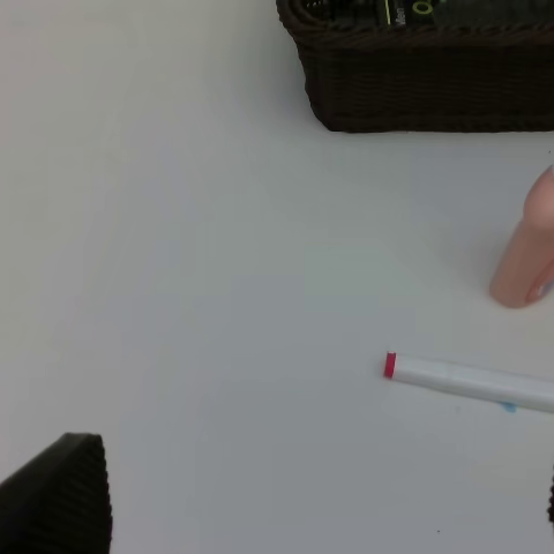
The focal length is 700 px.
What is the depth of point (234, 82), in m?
0.56
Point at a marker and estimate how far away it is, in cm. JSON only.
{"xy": [518, 391], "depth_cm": 40.7}
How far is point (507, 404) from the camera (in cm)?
41.2
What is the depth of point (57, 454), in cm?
10.9
